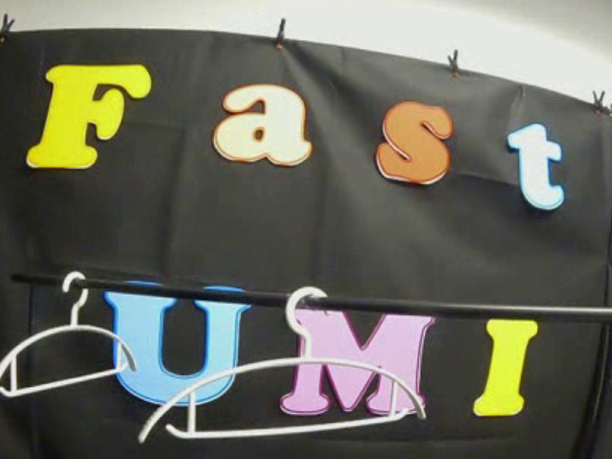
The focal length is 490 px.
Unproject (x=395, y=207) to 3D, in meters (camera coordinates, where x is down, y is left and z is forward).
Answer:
(-0.063, -0.215, 1.131)

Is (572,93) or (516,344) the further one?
(572,93)

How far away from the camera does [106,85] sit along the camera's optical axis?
105.1 cm

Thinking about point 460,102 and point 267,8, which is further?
point 267,8

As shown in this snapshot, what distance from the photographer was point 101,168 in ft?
3.35

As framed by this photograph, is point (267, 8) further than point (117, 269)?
Yes

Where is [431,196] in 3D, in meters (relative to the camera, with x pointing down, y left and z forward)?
(-0.095, -0.310, 1.149)

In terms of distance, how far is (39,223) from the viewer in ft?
3.20

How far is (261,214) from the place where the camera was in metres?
1.07

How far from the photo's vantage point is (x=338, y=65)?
1164mm

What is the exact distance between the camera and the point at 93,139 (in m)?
1.03

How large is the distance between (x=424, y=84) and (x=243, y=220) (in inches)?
24.69

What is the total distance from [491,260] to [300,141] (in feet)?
1.91

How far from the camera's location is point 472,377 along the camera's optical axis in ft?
3.54

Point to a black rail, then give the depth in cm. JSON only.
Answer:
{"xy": [500, 311], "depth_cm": 47.4}

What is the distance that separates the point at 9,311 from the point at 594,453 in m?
1.60

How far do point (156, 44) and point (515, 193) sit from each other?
1027 millimetres

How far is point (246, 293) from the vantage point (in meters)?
0.57
